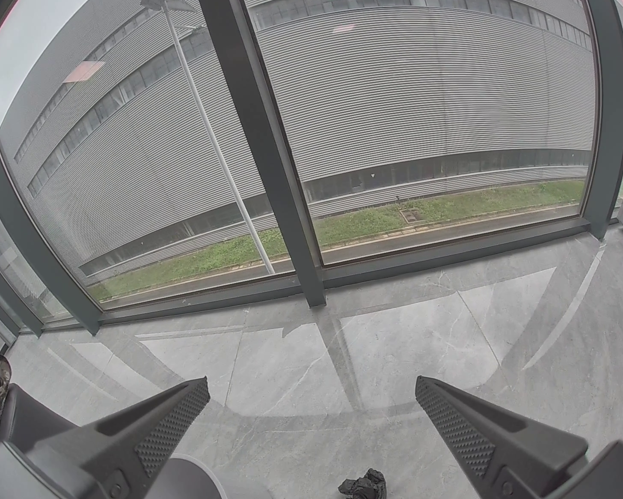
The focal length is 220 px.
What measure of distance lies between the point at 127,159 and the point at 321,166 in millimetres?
700

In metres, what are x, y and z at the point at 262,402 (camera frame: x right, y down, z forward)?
(-0.140, 0.436, 0.539)

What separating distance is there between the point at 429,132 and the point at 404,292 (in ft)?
1.780

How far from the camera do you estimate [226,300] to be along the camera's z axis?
0.910m

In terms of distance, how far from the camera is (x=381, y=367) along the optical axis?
0.554 meters

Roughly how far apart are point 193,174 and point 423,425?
990 mm

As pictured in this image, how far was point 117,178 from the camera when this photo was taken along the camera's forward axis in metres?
0.669

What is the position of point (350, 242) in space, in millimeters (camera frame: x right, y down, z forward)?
(148, -27, 832)

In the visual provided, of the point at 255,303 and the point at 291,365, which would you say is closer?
the point at 291,365

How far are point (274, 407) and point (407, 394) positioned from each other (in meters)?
0.362

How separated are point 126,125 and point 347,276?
0.972 m

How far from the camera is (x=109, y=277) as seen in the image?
0.959 meters

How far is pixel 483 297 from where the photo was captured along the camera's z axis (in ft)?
2.091

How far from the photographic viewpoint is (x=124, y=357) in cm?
79.2

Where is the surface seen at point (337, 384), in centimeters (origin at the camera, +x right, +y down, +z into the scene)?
(7.3, 36.9, 54.2)

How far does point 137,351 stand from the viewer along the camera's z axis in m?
0.808

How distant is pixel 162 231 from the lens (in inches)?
31.89

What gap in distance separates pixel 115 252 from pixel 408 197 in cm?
131.7

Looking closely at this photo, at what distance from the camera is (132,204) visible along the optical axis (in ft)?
2.407
